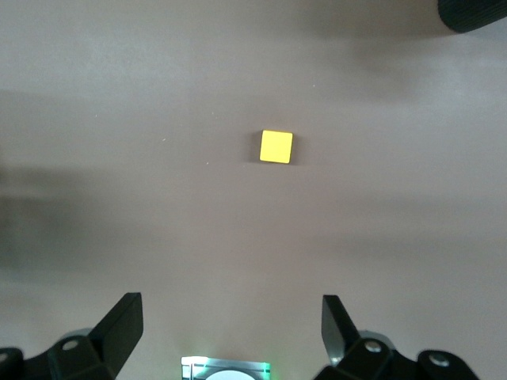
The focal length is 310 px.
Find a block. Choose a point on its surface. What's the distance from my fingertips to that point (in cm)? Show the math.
Where the fingertips would meet: at (235, 302), depth: about 16.4 cm
Block: at (277, 142), depth: about 51.3 cm
Ahead = object depth - fingertip depth = 51.3 - 16.4 = 34.9 cm
Right of the fingertips: about 4.8 cm
Down from the fingertips: about -14.1 cm
Distance = sqrt(ahead^2 + right^2 + down^2) = sqrt(34.9^2 + 4.8^2 + (-14.1)^2) = 37.9 cm
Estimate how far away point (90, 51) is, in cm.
53.1
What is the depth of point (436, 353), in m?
0.097
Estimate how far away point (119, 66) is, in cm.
53.4
